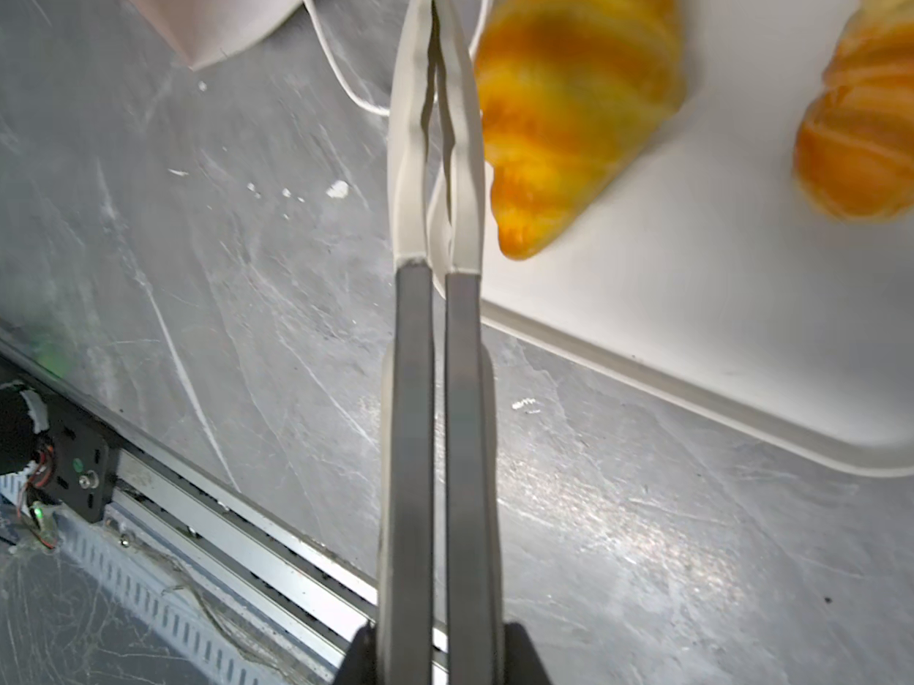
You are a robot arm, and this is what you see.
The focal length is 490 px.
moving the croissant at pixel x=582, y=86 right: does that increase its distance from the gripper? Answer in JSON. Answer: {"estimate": true}
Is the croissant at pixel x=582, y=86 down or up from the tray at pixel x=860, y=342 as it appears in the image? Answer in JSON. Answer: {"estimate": "up"}
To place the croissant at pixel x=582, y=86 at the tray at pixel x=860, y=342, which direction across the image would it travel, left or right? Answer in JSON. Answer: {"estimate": "right"}
